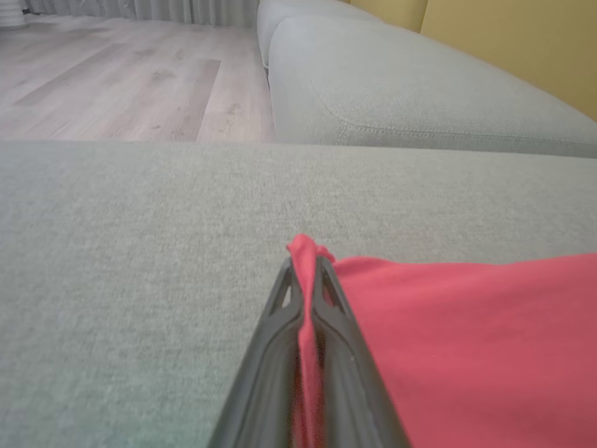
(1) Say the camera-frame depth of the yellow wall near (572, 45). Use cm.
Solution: 67.2 centimeters.
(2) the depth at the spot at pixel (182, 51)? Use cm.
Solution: 209.5 centimeters.
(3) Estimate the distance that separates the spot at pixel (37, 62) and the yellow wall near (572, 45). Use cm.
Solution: 220.5 centimeters.
